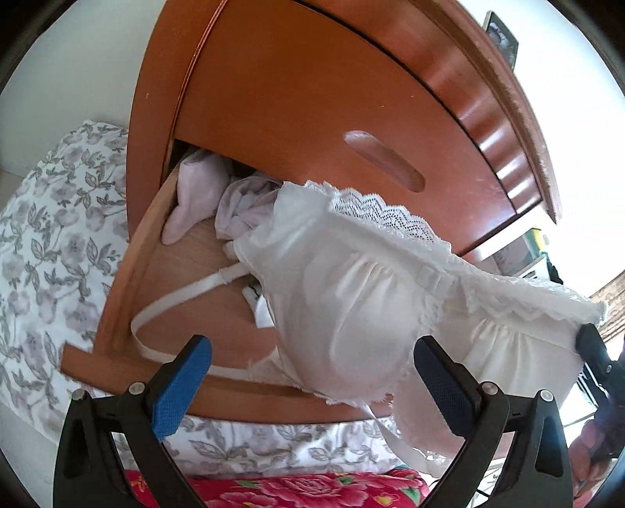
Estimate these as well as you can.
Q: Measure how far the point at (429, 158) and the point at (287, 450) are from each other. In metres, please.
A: About 0.463 metres apart.
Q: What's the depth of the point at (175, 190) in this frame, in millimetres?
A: Around 198 millimetres.
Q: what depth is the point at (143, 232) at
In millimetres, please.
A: The camera is 157 millimetres from the point at (143, 232).
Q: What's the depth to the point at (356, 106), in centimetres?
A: Approximately 15.1 centimetres.
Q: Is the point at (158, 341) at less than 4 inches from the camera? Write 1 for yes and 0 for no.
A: 0
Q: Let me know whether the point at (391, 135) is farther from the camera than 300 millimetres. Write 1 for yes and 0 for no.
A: 0
